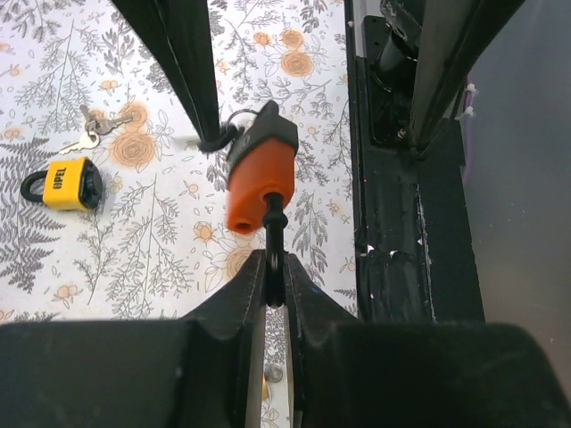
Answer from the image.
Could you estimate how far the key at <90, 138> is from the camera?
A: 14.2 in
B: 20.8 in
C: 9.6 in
A
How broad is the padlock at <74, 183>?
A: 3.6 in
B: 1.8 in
B
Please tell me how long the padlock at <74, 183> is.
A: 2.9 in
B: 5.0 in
A
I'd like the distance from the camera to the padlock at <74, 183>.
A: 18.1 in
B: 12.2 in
B
